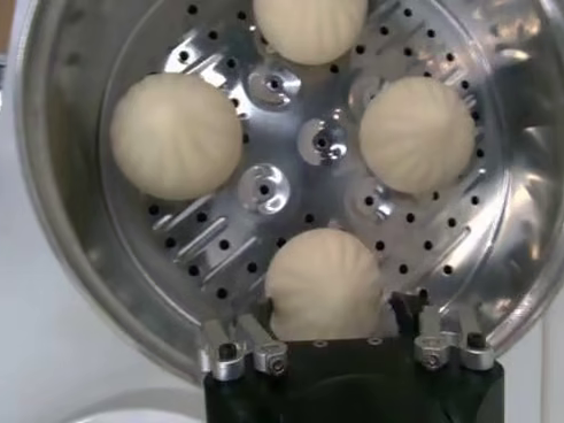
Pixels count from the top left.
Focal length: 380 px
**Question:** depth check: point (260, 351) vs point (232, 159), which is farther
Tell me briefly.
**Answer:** Point (232, 159).

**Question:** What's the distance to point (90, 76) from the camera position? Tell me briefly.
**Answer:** I'd estimate 22.3 cm.

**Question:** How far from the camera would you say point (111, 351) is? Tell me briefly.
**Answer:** I'd estimate 37.5 cm.

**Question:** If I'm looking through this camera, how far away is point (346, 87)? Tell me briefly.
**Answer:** I'd say 24.3 cm.

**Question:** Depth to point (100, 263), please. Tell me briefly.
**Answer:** Estimated at 23.7 cm.

